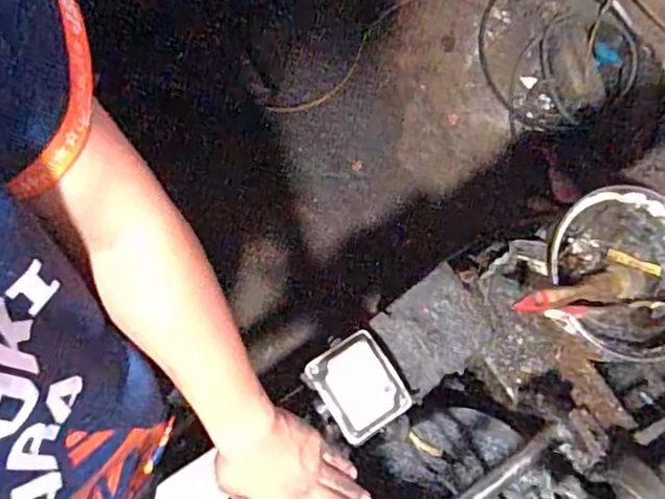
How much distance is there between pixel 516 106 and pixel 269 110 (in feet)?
1.95

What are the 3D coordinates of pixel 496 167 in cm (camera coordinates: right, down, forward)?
(39.0, -19.5, 147.8)

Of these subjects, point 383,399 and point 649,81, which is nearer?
point 383,399

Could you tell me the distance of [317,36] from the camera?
147.2cm

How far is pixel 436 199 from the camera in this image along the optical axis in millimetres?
1472

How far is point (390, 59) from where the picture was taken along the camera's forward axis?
4.932 feet

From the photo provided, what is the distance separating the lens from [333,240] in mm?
1446

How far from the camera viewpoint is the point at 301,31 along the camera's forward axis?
4.798 feet

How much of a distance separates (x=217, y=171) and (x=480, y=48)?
0.71 metres

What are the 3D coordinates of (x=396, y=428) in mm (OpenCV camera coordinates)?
(63, 177, 619)

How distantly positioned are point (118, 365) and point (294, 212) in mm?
1053

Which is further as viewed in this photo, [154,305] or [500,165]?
[500,165]

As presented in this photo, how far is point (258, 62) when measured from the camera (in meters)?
1.44

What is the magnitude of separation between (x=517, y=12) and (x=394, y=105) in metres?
0.40

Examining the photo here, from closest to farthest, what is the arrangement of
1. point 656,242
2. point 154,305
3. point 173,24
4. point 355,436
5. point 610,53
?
point 154,305, point 355,436, point 656,242, point 173,24, point 610,53

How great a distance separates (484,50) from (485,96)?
0.398 feet

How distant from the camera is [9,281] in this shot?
11.04 inches

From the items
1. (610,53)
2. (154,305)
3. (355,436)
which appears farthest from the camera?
(610,53)

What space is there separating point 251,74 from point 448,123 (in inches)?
18.88

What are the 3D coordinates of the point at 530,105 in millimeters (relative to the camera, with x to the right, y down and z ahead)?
(478, -348, 1504)

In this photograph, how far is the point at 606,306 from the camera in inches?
24.53

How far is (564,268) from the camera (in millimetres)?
657

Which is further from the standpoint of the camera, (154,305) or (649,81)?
(649,81)
